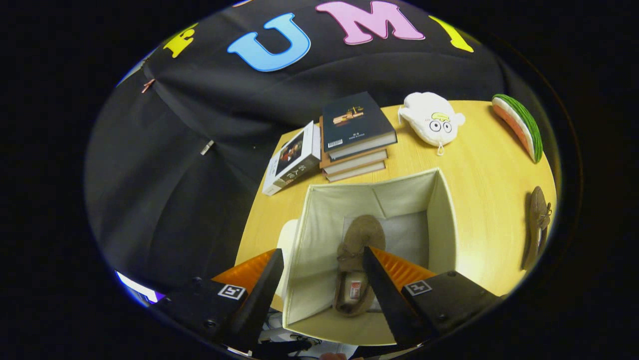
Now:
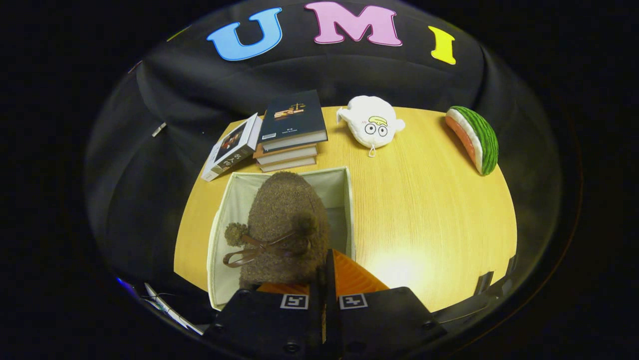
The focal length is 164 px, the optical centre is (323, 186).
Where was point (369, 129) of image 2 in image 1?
[434, 126]
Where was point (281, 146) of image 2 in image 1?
[350, 152]
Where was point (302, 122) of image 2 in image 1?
[366, 125]
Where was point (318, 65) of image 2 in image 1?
[358, 66]
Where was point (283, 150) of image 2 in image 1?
[352, 156]
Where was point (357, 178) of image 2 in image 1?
hidden
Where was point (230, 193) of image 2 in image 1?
[309, 207]
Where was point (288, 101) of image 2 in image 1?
[343, 105]
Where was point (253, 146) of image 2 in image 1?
[318, 155]
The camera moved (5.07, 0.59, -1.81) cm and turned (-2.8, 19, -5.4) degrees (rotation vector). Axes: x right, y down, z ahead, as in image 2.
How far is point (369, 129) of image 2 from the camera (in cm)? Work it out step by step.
Match in image 1: (434, 126)
Lens distortion: too large to triangulate
Estimated depth ≈ 38.4 cm
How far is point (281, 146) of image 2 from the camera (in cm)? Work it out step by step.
Match in image 1: (350, 152)
Lens distortion: too large to triangulate
Estimated depth ≈ 37.3 cm
